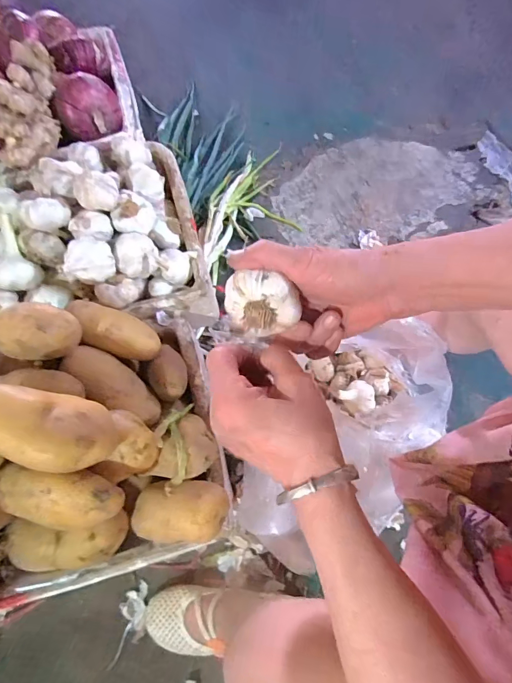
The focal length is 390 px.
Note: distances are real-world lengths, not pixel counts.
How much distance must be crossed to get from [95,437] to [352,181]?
822 millimetres

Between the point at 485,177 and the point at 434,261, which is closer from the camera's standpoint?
the point at 434,261

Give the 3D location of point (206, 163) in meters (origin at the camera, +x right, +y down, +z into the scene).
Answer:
(-0.113, -0.425, 0.974)

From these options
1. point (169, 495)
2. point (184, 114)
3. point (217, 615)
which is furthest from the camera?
point (184, 114)

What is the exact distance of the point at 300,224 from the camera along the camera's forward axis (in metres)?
0.913

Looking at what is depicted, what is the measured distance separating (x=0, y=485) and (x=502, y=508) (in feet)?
1.653

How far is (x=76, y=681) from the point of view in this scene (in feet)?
2.093

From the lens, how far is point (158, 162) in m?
0.657

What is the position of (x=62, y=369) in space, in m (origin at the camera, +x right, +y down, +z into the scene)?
(-0.218, 0.034, 0.465)

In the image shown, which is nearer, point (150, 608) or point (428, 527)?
point (428, 527)

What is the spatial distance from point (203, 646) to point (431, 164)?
109.5 cm

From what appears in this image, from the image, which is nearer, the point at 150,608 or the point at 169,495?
the point at 169,495

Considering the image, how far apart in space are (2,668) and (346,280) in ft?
2.791

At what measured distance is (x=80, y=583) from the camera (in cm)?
44.9

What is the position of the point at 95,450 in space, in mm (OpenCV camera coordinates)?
(-149, 104, 376)

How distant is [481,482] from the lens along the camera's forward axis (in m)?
0.375

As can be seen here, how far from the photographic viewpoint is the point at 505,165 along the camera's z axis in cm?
91.0

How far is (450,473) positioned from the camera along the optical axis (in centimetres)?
40.0

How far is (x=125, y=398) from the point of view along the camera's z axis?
48.3 centimetres

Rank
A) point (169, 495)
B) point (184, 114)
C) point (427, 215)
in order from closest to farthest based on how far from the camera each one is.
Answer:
point (169, 495), point (427, 215), point (184, 114)

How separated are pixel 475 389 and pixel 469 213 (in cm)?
43.5

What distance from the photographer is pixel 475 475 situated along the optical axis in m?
0.379

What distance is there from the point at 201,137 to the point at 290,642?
1093mm
